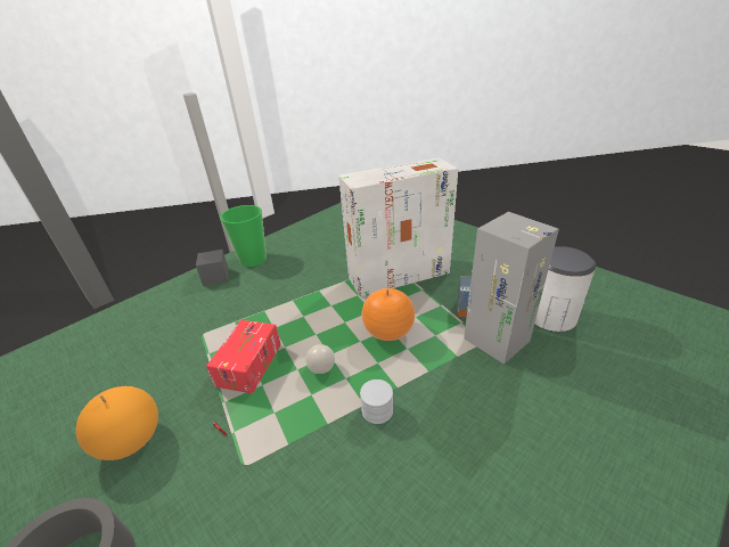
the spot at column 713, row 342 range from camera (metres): 0.54
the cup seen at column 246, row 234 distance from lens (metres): 0.73
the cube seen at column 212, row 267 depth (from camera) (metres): 0.72
